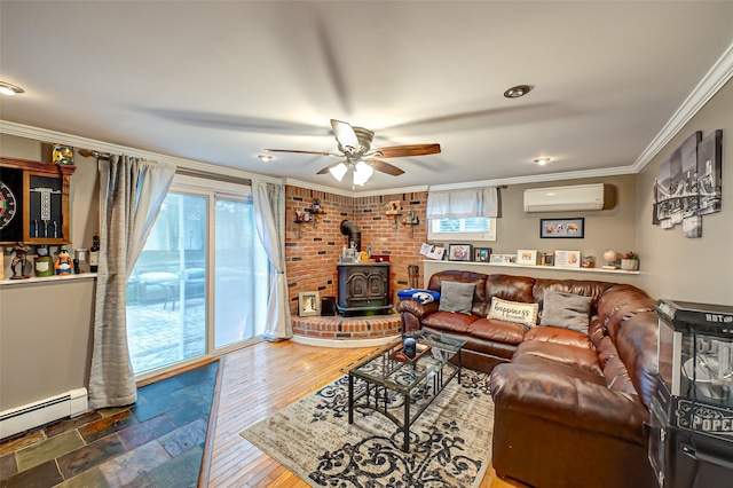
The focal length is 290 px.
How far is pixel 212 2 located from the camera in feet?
3.31

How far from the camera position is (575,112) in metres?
1.88

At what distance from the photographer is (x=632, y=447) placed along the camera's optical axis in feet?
4.70

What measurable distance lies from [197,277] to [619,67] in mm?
4042

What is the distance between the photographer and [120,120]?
2.07 meters

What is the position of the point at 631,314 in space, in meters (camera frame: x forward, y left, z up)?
(2.14, -1.99, -0.53)

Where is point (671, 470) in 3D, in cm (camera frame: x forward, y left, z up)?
(104, -111, -82)

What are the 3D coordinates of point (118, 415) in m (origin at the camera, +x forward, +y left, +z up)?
(2.41, 2.09, -1.45)

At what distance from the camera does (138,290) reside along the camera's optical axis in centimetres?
295

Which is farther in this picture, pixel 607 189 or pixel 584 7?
pixel 607 189

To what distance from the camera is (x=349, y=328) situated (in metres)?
3.90

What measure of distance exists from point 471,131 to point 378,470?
2.45 metres

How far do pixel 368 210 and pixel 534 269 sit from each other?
2784 mm

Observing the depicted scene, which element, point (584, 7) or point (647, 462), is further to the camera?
point (647, 462)

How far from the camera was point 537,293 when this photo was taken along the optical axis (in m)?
3.52

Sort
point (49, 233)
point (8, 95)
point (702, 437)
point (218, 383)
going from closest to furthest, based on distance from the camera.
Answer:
point (702, 437) → point (8, 95) → point (49, 233) → point (218, 383)

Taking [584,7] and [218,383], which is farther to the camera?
[218,383]

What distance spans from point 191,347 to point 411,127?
3438 millimetres

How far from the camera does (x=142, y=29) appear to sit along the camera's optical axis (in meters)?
1.15

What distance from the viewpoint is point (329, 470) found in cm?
181

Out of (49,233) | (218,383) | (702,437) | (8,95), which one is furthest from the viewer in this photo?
(218,383)

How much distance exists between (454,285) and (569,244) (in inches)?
60.0

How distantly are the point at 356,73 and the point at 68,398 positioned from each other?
3369mm
